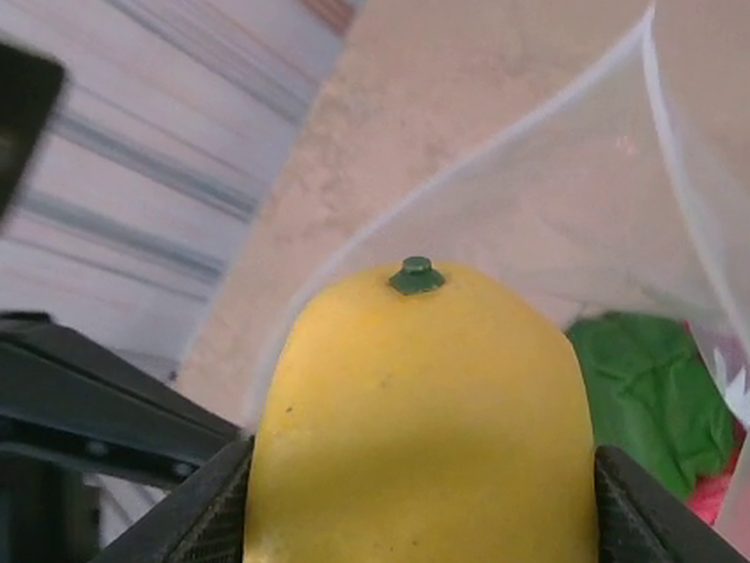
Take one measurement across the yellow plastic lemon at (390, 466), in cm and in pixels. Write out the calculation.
Actual span ~ 4.1 cm
Edges: (252, 466), (591, 466)
Span in pixels = 591 - 252 = 339 px
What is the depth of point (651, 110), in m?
0.45
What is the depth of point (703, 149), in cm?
43.5
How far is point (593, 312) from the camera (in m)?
0.44
